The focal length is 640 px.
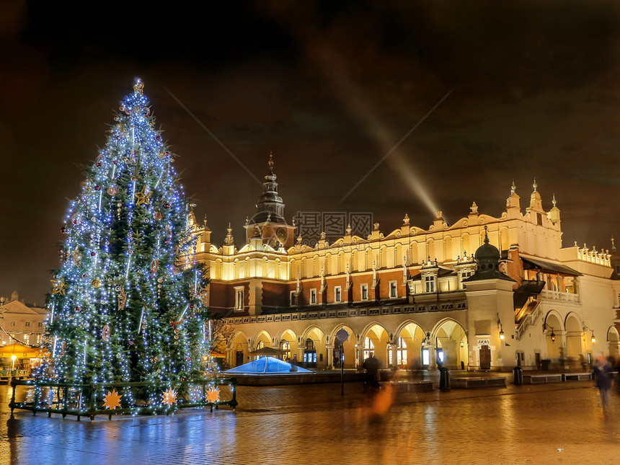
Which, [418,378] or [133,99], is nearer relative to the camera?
[133,99]

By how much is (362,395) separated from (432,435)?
11392 mm

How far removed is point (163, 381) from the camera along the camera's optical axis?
16.0 m

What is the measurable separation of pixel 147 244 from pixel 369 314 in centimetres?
3499

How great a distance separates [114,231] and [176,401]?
4747 millimetres

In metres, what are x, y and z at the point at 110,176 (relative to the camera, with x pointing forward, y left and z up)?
(17.00, 5.32, 1.48)

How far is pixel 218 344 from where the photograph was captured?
5934 centimetres

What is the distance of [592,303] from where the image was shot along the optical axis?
5709 centimetres

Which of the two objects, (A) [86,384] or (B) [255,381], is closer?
(A) [86,384]

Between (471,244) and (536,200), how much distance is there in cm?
792

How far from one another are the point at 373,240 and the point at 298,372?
27.5 metres

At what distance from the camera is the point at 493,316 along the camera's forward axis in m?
37.6

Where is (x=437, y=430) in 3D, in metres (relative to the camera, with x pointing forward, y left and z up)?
(12.38, -2.48, -3.86)

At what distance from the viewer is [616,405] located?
17.6 meters

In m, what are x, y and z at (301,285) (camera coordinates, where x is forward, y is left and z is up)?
(66.81, 0.87, -5.52)

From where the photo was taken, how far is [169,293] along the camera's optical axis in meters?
17.0

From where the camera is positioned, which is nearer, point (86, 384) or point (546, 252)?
point (86, 384)

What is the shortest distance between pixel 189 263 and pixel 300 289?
159 feet

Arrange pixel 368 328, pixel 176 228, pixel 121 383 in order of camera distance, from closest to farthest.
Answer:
pixel 121 383 < pixel 176 228 < pixel 368 328

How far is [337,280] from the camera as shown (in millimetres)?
63406

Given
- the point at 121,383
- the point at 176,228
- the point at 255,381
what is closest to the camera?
the point at 121,383

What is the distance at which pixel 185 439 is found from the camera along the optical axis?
11477mm

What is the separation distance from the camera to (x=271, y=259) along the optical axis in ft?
221
